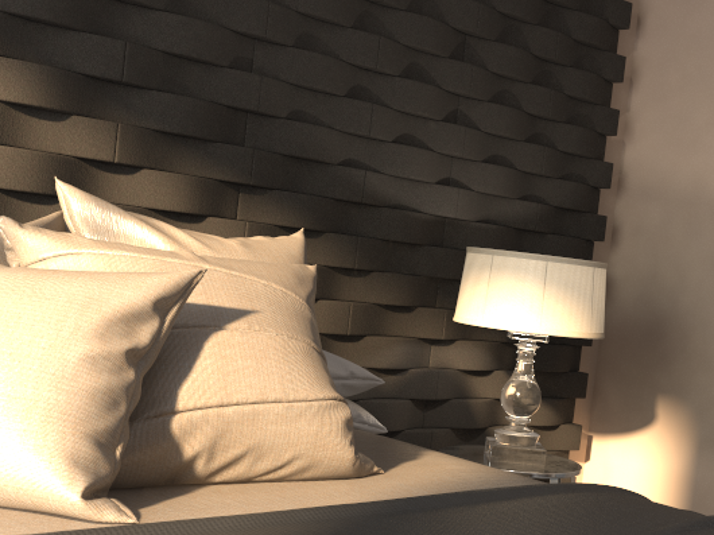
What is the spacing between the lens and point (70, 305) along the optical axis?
1.91 m

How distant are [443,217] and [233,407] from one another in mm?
1925

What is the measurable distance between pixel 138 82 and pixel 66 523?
62.3 inches

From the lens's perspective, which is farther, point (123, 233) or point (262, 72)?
point (262, 72)

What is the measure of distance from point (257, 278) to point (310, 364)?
0.20 metres

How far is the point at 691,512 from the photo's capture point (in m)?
2.26

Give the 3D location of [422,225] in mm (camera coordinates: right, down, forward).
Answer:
(208, -132, 3783)

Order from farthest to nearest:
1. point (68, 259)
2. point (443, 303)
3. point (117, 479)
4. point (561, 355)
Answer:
point (561, 355), point (443, 303), point (68, 259), point (117, 479)

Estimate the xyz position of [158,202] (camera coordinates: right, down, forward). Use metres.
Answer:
(-0.50, -0.16, 3.18)

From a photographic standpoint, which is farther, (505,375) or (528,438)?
(505,375)

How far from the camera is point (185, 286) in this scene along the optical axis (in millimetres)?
2026

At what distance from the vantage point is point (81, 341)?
6.16ft

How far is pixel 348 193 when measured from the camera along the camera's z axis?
3.58 metres

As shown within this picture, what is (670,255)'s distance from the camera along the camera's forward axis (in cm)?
434

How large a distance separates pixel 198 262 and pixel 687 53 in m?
2.70

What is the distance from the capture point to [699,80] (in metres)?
4.31

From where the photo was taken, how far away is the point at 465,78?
12.6 ft

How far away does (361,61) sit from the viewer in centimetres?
357

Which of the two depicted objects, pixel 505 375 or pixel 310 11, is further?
pixel 505 375

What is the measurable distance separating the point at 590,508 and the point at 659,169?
2.57 meters

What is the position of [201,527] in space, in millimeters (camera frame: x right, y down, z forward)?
(-214, 364, 1699)

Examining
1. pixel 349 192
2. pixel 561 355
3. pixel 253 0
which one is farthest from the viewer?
pixel 561 355

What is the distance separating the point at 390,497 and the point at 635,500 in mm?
501
